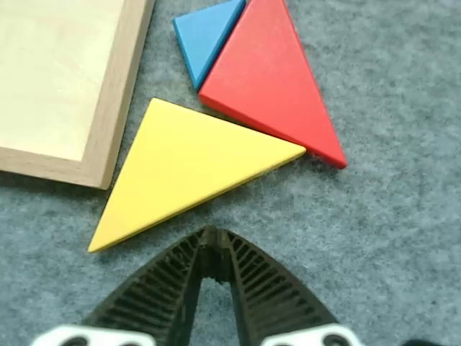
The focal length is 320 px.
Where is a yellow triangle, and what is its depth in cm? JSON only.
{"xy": [188, 156], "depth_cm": 13.1}
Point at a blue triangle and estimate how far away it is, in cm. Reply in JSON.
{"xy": [204, 30], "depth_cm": 14.1}
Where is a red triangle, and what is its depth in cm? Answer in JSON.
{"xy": [260, 82], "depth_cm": 13.6}
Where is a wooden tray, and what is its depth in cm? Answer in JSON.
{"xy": [70, 53], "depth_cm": 14.5}
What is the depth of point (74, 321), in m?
0.130
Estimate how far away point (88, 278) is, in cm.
13.3
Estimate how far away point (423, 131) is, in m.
0.144
